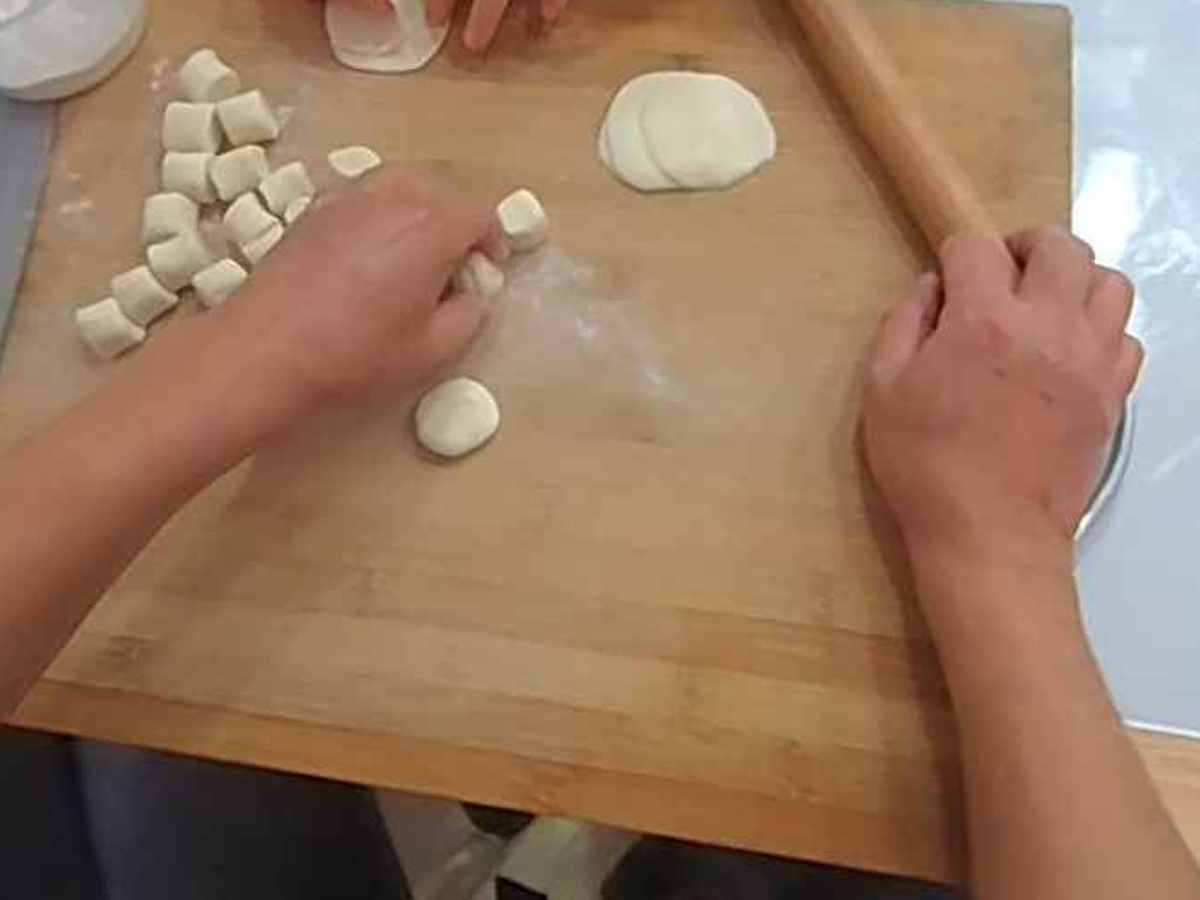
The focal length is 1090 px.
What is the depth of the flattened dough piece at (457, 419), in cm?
48.3
